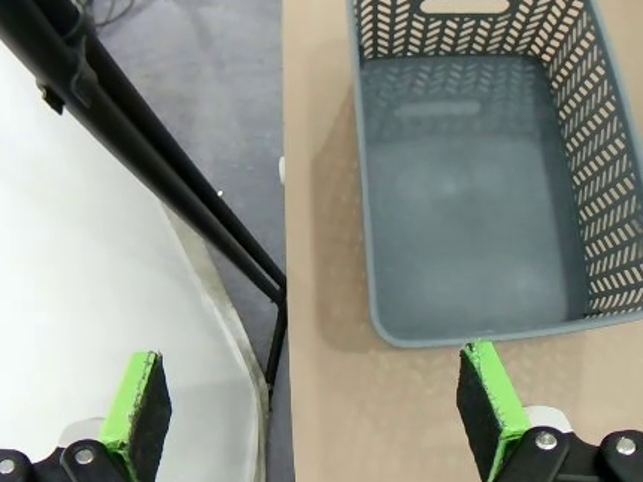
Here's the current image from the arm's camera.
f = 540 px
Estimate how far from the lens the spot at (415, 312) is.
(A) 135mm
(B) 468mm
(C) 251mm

B

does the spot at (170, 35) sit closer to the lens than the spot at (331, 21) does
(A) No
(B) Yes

A

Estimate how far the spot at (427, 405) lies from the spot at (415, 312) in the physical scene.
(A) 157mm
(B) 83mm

B

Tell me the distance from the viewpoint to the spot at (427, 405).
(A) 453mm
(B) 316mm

A

